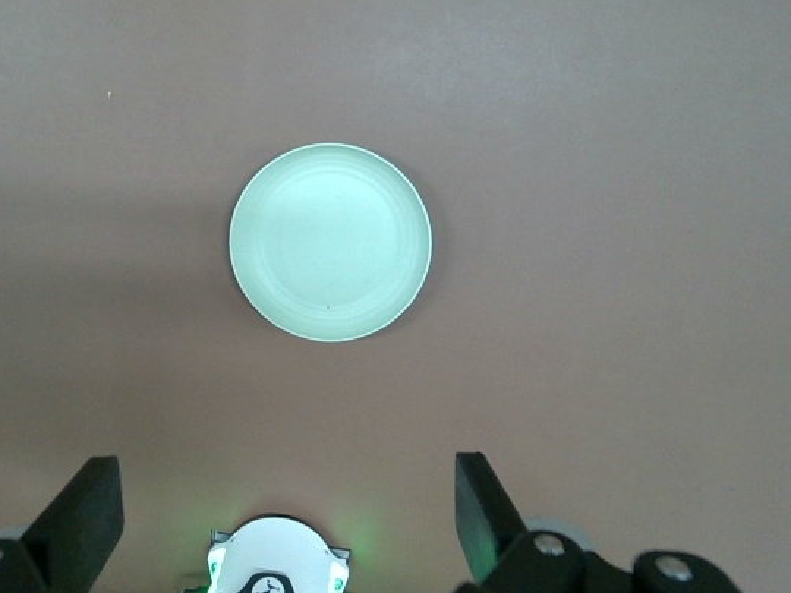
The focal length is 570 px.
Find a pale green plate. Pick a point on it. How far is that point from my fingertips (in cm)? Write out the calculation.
Where the fingertips would meet: at (288, 464), depth ≈ 16.4 cm
Pale green plate: at (330, 242), depth ≈ 64.8 cm
Forward = object depth - fingertip depth = 64.8 - 16.4 = 48.4 cm
Right of the fingertips ≈ 1.6 cm
Down from the fingertips ≈ -7.8 cm
Straight-line distance = √(forward² + right² + down²) = √(48.4² + 1.6² + (-7.8)²) = 49.1 cm
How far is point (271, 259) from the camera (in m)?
0.66
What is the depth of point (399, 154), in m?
0.62
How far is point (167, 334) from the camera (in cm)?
69.1
